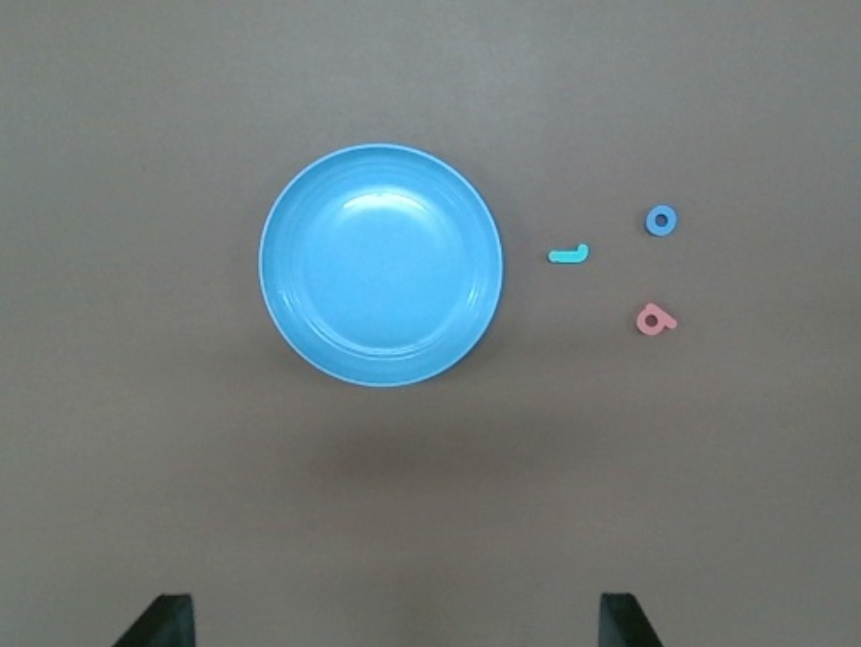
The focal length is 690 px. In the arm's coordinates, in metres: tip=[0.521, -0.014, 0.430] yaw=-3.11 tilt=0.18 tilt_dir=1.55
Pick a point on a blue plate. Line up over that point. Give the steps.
Blue plate: pixel (380, 241)
Spot straight below the gripper: (434, 287)
Error right in the picture: about -0.045 m
Error up in the picture: about 0.039 m
Picture right, in the arm's axes = (cos(yaw), sin(yaw)) = (cos(-3.11), sin(-3.11)) = (-1.000, -0.032)
Picture up, in the arm's axes = (-sin(yaw), cos(yaw)) = (0.032, -1.000)
Move = error right * picture right + error up * picture up = -0.045 * (-1.000, -0.032) + 0.039 * (0.032, -1.000) = (0.046, -0.038) m
Target = tip + move = (0.521, -0.014) + (0.046, -0.038) = (0.567, -0.052) m
Distance to move = sqrt(0.046^2 + (-0.038)^2) = 0.060 m
Lined up before the move (within 0.02 m)? 0.060 >= 0.02, so no
